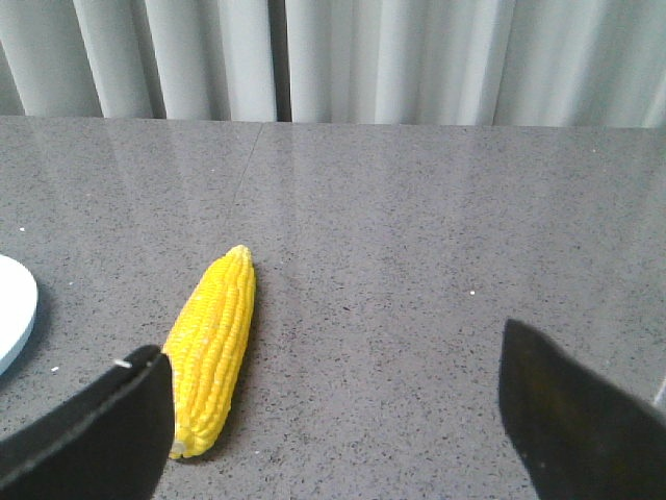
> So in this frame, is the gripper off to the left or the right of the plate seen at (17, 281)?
right
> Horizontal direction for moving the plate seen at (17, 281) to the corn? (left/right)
right
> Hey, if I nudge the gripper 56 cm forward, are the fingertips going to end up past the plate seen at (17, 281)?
yes
